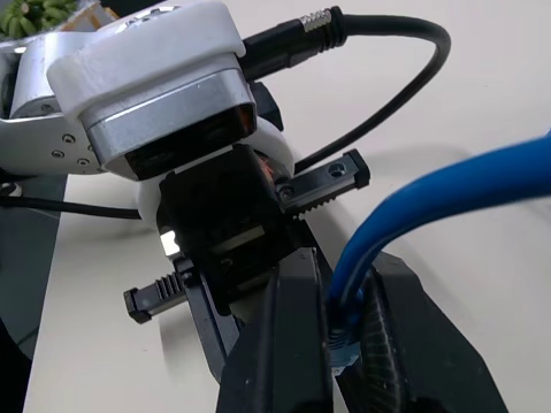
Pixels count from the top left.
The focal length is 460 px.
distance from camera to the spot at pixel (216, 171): 16 centimetres
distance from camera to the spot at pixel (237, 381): 6 centimetres
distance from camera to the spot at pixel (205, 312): 15 centimetres
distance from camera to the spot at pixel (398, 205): 6 centimetres
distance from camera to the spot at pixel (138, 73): 10 centimetres
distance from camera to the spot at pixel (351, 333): 9 centimetres
